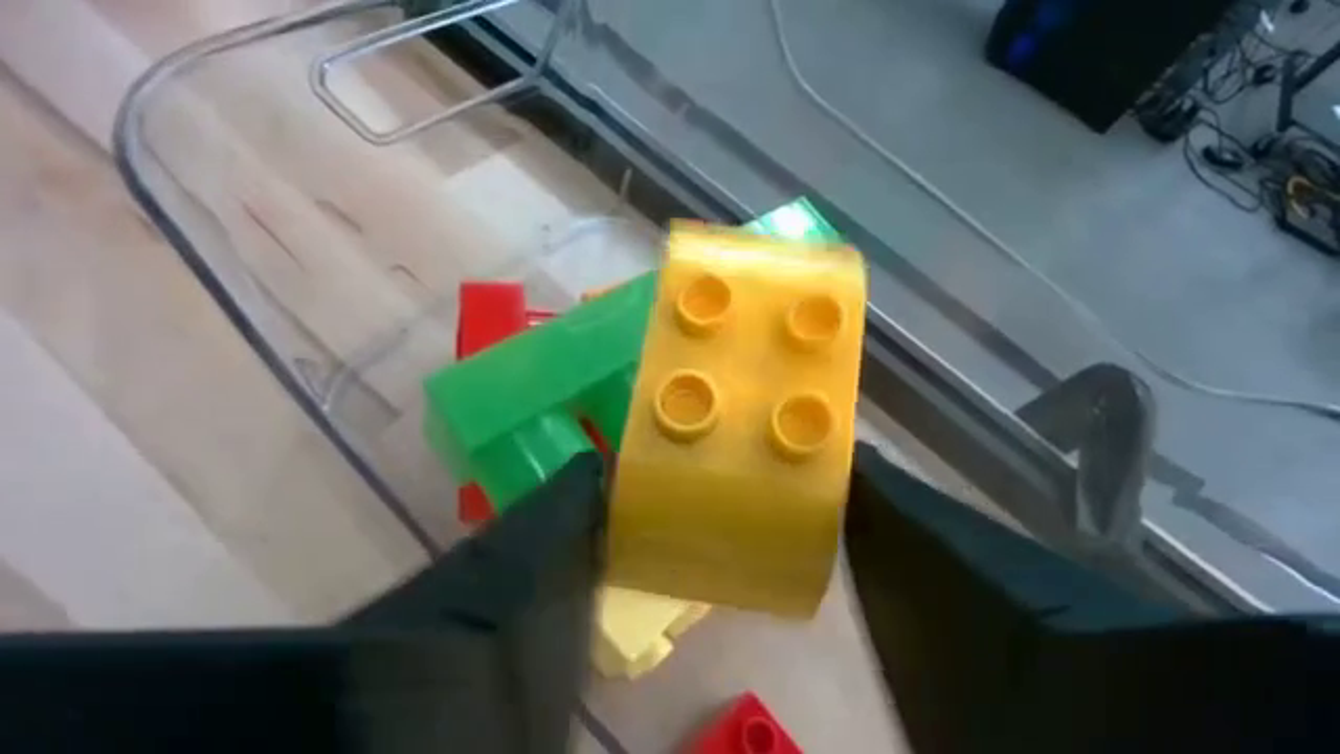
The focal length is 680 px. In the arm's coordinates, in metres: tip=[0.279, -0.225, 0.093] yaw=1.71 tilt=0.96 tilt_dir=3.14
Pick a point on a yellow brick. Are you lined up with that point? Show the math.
Yellow brick: at (727, 501)
Spot straight below the gripper: (733, 486)
Offset right in the picture ≈ -0.004 m
Offset up in the picture ≈ -0.008 m
Picture right, in the arm's axes = (cos(yaw), sin(yaw)) = (cos(1.71), sin(1.71)) = (-0.139, 0.990)
Picture up, in the arm's axes = (-sin(yaw), cos(yaw)) = (-0.990, -0.139)
Move = offset right × picture right + offset up × picture up = -0.004 × (-0.139, 0.990) + (-0.008) × (-0.990, -0.139) = (0.008, -0.003) m
Target = tip + move = (0.279, -0.225) + (0.008, -0.003) = (0.287, -0.228) m
Length of the move = √(0.008² + (-0.003)²) = 0.009 m
Lined up (within 0.02 m)? 0.009 < 0.02, so yes
